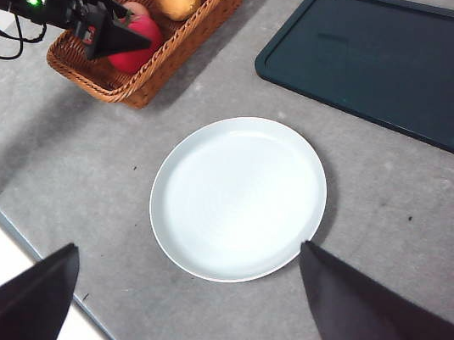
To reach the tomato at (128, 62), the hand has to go left.
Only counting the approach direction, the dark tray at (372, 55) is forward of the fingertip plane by 34.3cm.
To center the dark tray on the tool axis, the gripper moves 20.6cm right and 2.8cm up.
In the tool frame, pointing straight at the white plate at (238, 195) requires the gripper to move down.
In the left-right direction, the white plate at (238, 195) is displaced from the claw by 5.1cm right.
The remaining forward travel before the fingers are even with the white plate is 26.0cm.
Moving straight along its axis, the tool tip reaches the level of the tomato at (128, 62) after 43.1cm.
